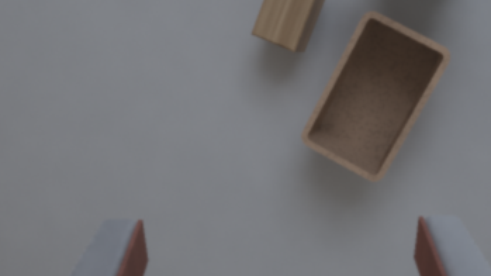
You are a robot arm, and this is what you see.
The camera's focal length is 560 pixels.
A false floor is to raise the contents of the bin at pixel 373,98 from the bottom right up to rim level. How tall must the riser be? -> 5cm
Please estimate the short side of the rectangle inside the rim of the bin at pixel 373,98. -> 4cm
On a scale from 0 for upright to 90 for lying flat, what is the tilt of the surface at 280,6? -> 90 degrees
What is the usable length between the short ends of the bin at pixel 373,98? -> 8cm
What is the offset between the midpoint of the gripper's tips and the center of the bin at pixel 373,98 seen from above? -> 2cm
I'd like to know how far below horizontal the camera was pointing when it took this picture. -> 71 degrees
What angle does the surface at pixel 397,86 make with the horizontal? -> 0 degrees
